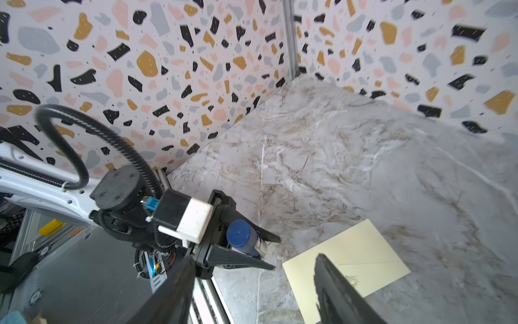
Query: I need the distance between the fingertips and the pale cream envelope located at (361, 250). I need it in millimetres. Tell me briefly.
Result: The gap is 390 millimeters.
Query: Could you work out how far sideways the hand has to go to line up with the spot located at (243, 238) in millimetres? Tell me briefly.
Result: It's 10 millimeters left.
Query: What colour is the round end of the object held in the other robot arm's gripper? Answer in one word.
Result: Blue
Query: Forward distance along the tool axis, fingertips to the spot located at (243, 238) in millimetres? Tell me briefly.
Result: 63 millimeters forward.
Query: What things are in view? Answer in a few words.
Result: Robot arm, blue-ended object, cream flat item, marbled surface, patterned panels
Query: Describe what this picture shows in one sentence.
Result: A robot arm with a black gripper holds a blue-ended object over a marbled surface where a pale cream flat item lies, with terrazzo-patterned panels behind.
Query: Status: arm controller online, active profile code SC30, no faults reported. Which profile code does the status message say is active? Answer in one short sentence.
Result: The active profile code is SC30.
